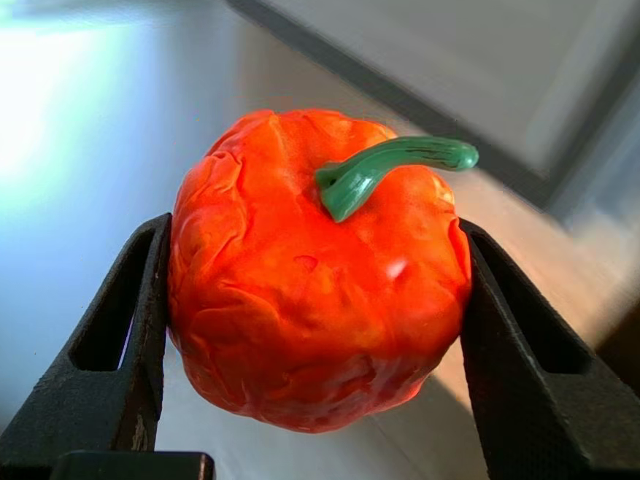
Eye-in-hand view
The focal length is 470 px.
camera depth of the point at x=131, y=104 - 0.65 m
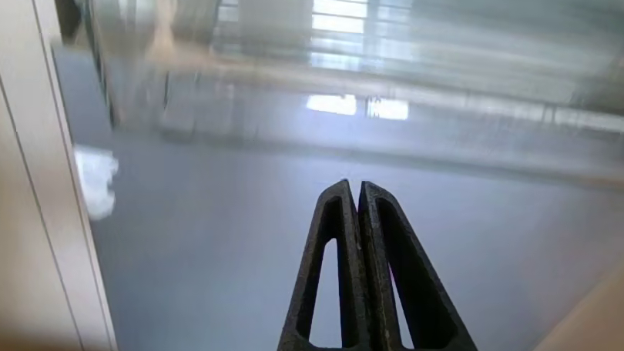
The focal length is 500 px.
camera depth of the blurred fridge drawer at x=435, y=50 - 0.46 m
